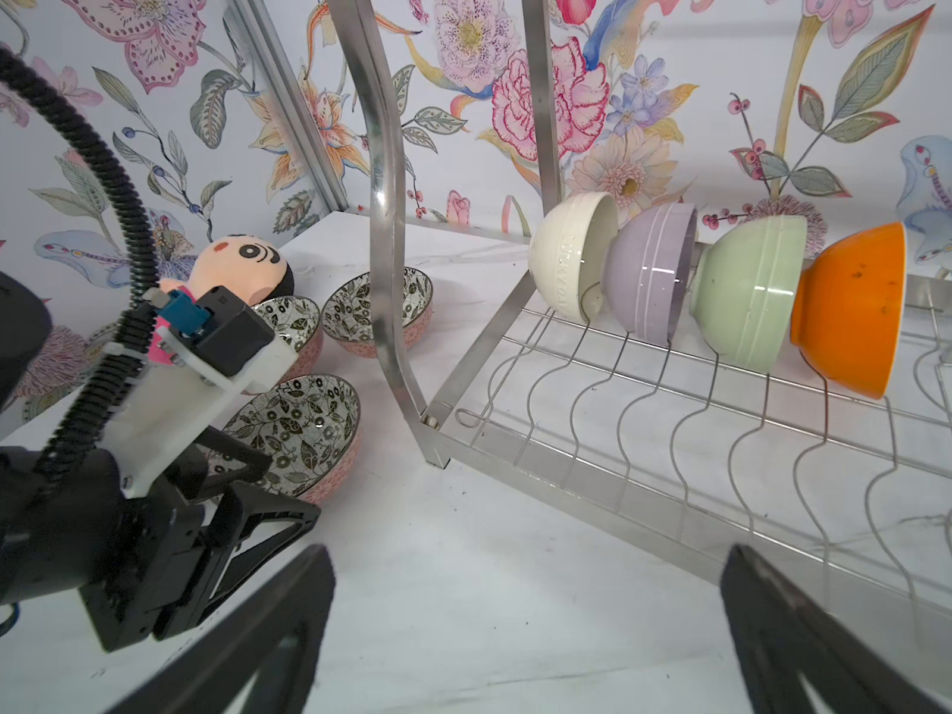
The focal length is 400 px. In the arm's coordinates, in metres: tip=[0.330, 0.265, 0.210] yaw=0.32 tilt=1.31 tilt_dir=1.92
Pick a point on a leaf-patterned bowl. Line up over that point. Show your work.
Leaf-patterned bowl: pixel (290, 313)
Going straight down, the gripper lands at: (563, 708)
Offset right in the image ~ -0.280 m
Offset up in the image ~ 0.318 m
Image right, in the arm's axes = (cos(yaw), sin(yaw)) = (cos(0.32), sin(0.32)) = (0.949, 0.315)
Image up, in the arm's axes = (-sin(yaw), cos(yaw)) = (-0.315, 0.949)
Move = offset right * image right + offset up * image up = -0.280 * (0.949, 0.315) + 0.318 * (-0.315, 0.949) = (-0.366, 0.214) m
New position = tip + move = (0.330, 0.265) + (-0.366, 0.214) = (-0.036, 0.479) m
Length of the move = sqrt((-0.366)**2 + 0.214**2) = 0.424 m
Lined up before the move (within 0.02 m)? 0.424 >= 0.02, so no
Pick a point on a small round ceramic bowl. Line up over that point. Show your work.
Small round ceramic bowl: pixel (345, 313)
Going straight down, the gripper lands at: (563, 708)
Offset right in the image ~ -0.215 m
Offset up in the image ~ 0.314 m
Image right, in the arm's axes = (cos(yaw), sin(yaw)) = (cos(0.32), sin(0.32)) = (0.949, 0.315)
Image up, in the arm's axes = (-sin(yaw), cos(yaw)) = (-0.315, 0.949)
Move = offset right * image right + offset up * image up = -0.215 * (0.949, 0.315) + 0.314 * (-0.315, 0.949) = (-0.303, 0.230) m
New position = tip + move = (0.330, 0.265) + (-0.303, 0.230) = (0.027, 0.495) m
Length of the move = sqrt((-0.303)**2 + 0.230**2) = 0.380 m
Lined up before the move (within 0.02 m)? 0.380 >= 0.02, so no
